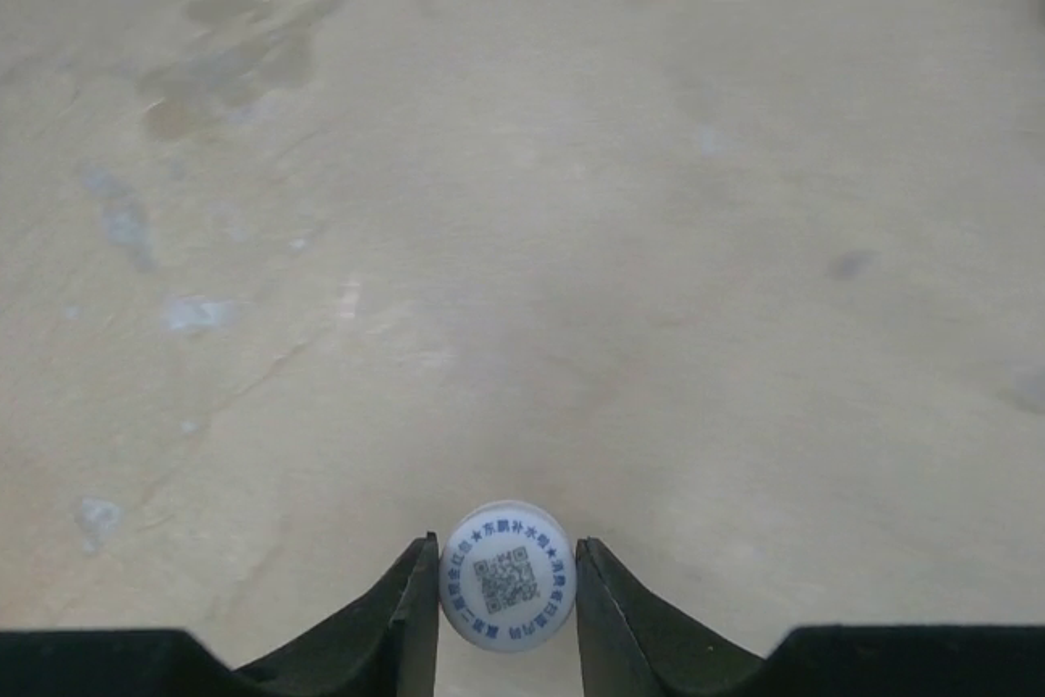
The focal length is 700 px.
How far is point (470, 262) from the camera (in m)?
0.205
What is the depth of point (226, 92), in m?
0.217
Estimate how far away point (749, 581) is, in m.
0.190
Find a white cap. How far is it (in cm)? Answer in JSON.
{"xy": [505, 578], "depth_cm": 13.1}
